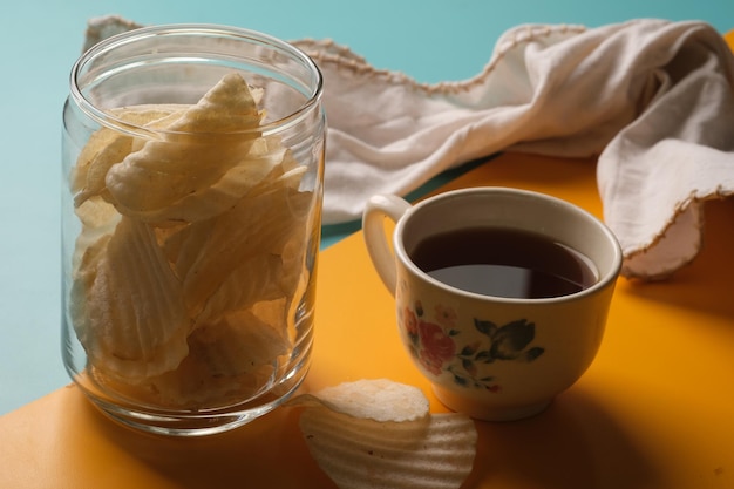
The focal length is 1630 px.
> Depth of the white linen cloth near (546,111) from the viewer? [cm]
76.9
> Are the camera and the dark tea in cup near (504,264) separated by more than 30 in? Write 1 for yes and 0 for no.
0
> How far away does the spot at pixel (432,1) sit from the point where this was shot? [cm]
103.3
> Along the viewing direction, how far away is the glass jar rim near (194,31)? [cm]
59.1
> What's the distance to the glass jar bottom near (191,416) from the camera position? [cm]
56.3
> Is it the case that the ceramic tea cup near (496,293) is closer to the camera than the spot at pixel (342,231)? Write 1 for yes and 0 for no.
1
